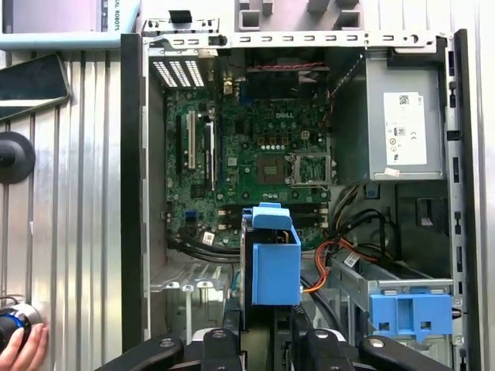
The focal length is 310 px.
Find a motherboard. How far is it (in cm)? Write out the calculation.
Pixel: (241, 152)
Edge pixels: (166, 162), (332, 167)
Apparent size = sqrt((332 - 166)**2 + (167 - 162)**2) = 166 px
Physical size ~ 24.5 cm
Distance = focal length * physical size / apparent size = 310 * 24.5 / 166 = 45.8 cm
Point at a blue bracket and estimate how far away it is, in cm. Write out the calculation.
Pixel: (420, 316)
Edge pixels: (370, 319), (451, 316)
Apparent size = sqrt((451 - 370)**2 + (319 - 316)**2) = 81 px
Physical size ~ 8.3 cm
Distance = focal length * physical size / apparent size = 310 * 8.3 / 81 = 31.8 cm
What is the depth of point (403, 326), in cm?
31.0
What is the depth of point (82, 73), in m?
0.488
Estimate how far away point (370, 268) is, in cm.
41.6
